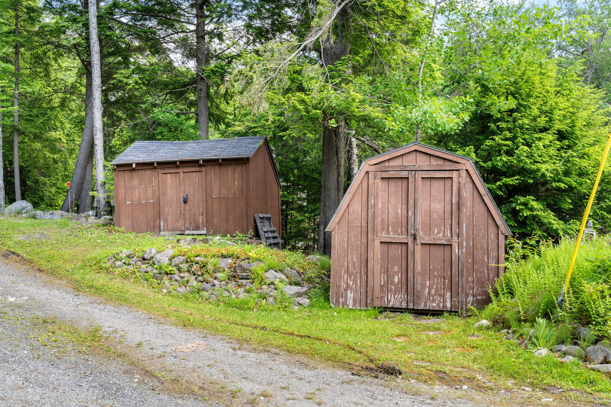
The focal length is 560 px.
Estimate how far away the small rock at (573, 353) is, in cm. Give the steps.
Edges: (563, 348), (584, 355)
True span ≈ 24.0 cm
Apparent span = √((584 − 563)² + (355 − 348)²) = 22 px
Depth = focal length × true span / apparent span = 560 × 24.0 / 22 = 610.9 cm
